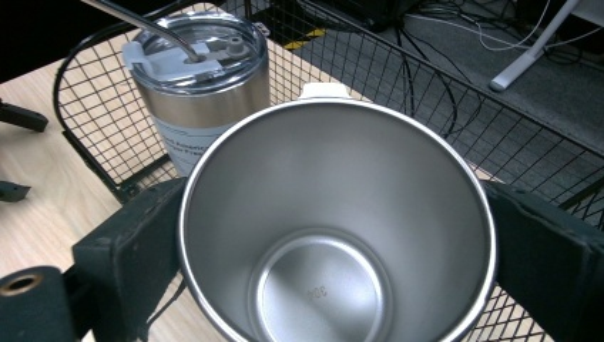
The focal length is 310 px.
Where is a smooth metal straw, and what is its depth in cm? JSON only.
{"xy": [146, 24], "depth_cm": 17.0}
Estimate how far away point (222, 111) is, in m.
0.19
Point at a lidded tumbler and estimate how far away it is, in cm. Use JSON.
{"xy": [202, 91], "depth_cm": 17.7}
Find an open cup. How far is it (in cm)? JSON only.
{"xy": [335, 235], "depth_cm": 13.0}
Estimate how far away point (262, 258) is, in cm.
12.1
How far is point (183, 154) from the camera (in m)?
0.22
